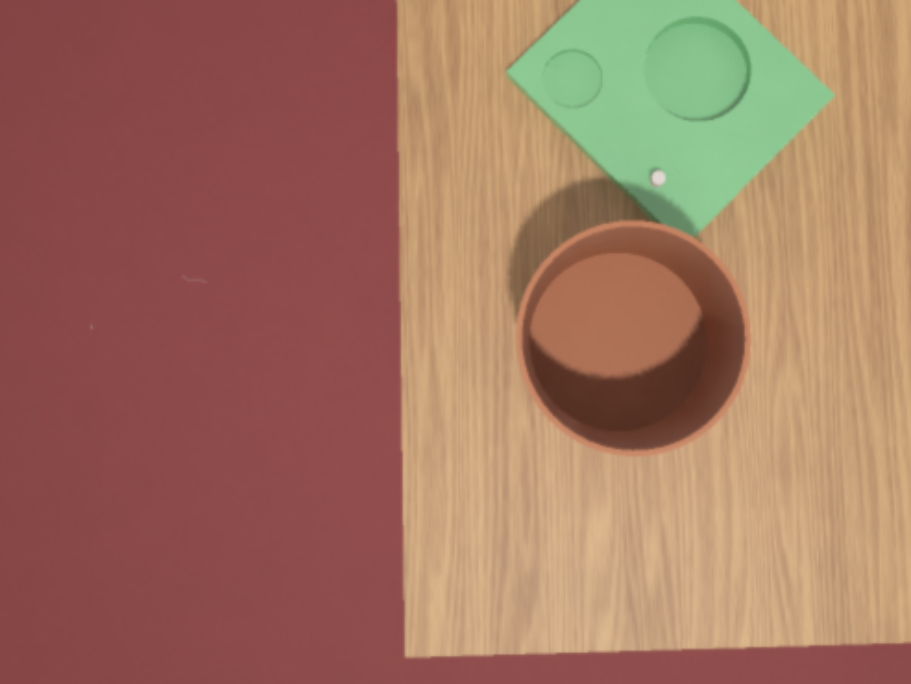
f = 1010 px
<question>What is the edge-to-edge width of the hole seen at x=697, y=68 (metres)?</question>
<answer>0.052 m</answer>
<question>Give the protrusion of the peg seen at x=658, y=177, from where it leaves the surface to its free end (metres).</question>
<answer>0.009 m</answer>
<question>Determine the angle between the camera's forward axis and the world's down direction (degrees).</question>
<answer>5 degrees</answer>
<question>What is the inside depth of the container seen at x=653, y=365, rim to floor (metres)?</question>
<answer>0.084 m</answer>
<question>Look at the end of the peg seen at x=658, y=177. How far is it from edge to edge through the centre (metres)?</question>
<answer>0.006 m</answer>
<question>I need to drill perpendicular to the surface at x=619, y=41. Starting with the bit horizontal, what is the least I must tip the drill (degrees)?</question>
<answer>90 degrees</answer>
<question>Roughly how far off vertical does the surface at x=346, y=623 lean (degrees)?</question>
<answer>90 degrees</answer>
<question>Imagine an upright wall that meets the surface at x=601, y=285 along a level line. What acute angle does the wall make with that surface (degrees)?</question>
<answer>90 degrees</answer>
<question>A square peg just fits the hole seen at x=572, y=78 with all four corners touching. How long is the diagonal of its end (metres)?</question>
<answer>0.029 m</answer>
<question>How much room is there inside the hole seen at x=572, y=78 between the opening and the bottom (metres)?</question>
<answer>0.004 m</answer>
